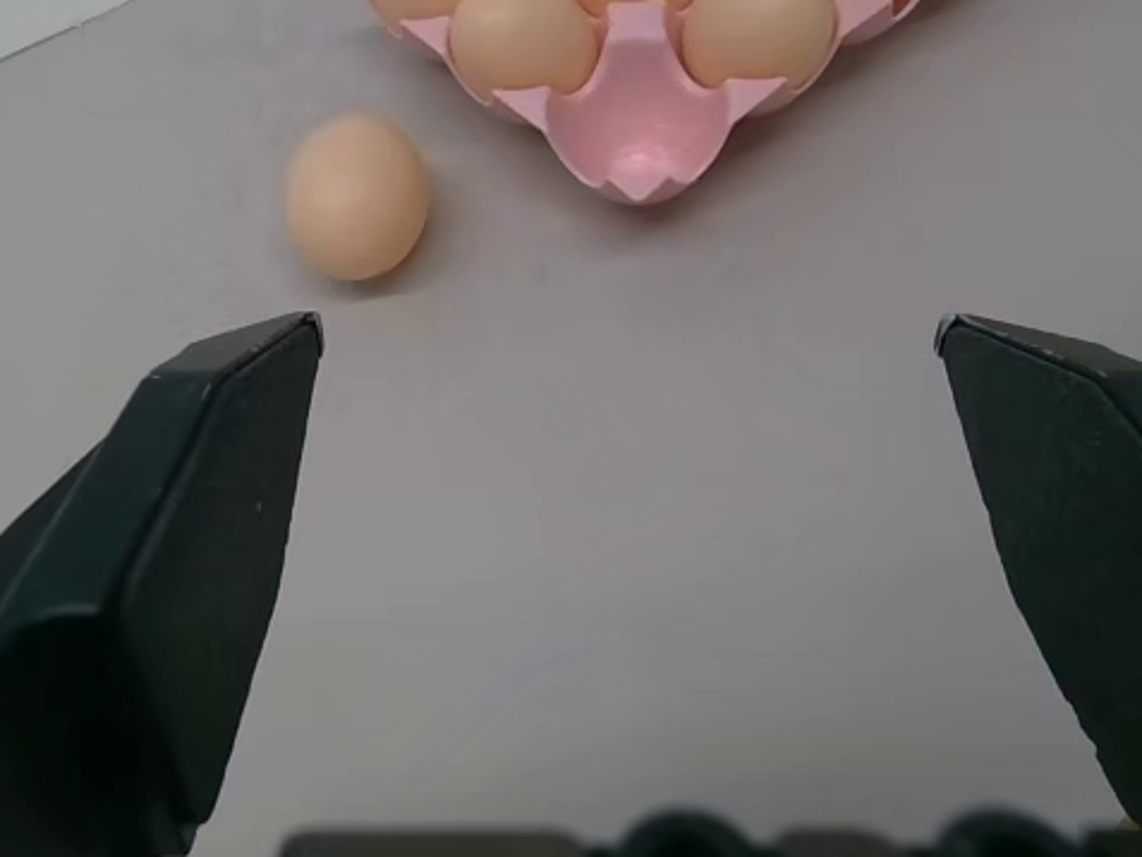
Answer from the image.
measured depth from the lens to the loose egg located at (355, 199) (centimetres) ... 23.4
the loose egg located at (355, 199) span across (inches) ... 1.5
